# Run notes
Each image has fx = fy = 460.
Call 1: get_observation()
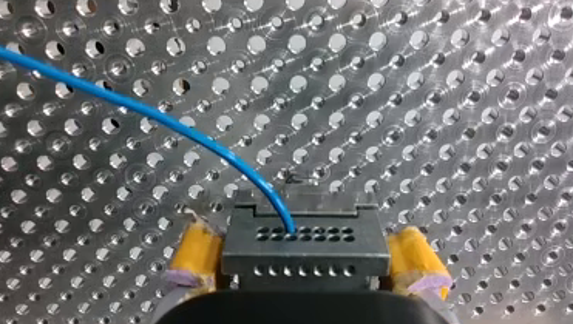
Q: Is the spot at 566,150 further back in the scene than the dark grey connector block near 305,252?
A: yep
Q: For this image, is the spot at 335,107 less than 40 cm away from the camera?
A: yep
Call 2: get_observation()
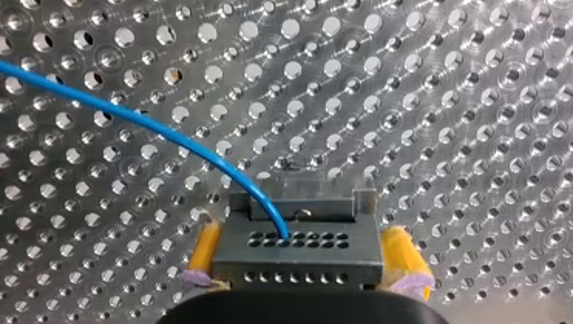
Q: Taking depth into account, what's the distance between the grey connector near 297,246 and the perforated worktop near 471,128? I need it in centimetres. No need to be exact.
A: Estimated: 17 cm.
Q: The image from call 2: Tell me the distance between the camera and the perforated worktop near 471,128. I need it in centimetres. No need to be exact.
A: The camera is 25 cm from the perforated worktop near 471,128.
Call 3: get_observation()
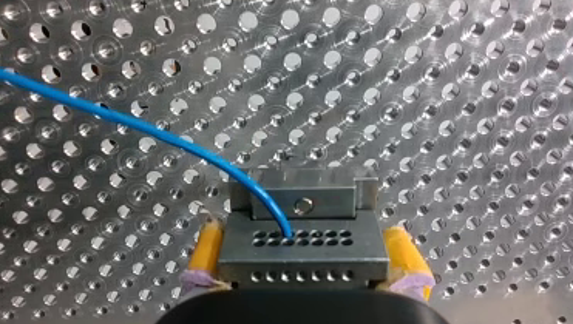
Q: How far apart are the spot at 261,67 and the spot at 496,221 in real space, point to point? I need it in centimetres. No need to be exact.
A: I'd say 17 cm.
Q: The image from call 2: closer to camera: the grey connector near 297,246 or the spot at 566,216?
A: It's the grey connector near 297,246.
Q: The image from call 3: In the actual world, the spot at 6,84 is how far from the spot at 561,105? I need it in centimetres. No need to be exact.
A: Close to 29 cm.
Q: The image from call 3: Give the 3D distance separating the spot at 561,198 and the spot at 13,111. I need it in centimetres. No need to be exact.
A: approx 31 cm
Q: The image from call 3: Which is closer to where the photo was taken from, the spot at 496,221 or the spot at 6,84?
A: That would be the spot at 6,84.
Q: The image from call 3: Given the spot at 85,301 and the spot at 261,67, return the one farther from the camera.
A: Probably the spot at 85,301.
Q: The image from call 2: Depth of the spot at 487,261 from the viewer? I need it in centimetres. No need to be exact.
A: Somewhere near 29 cm.
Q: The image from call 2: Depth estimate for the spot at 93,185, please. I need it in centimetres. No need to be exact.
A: Approximately 26 cm.
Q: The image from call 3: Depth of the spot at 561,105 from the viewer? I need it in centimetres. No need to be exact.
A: The spot at 561,105 sits about 25 cm away.
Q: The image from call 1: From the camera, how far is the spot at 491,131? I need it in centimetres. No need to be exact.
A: I'd say 25 cm.
